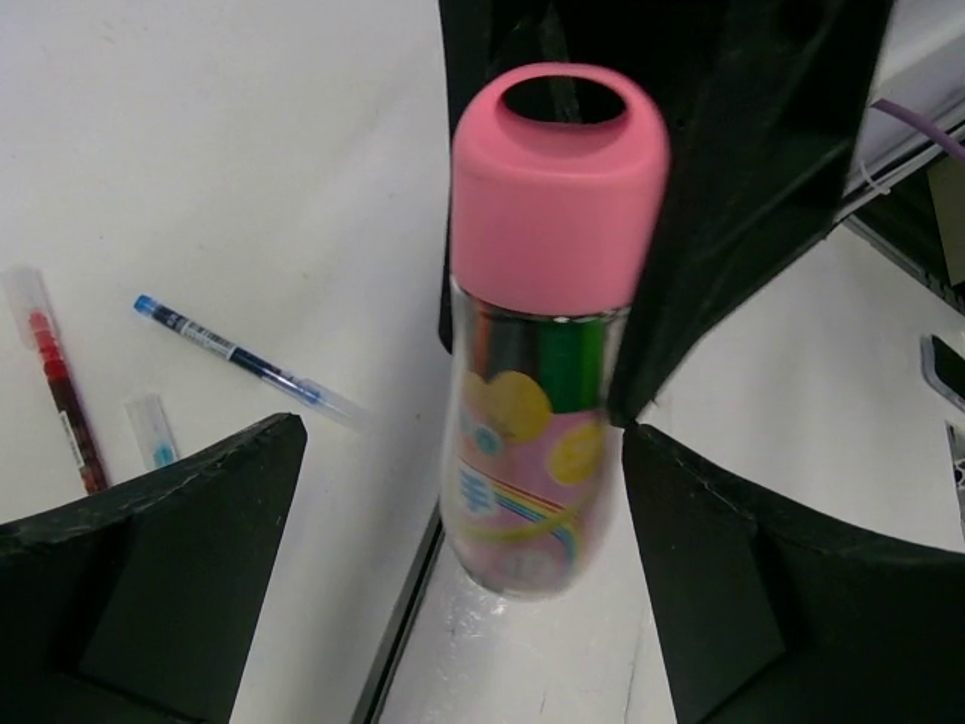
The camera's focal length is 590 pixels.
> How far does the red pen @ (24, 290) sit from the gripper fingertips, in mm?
282 mm.
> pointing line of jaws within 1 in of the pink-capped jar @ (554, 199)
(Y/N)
N.
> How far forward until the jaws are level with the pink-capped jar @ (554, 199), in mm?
8 mm.
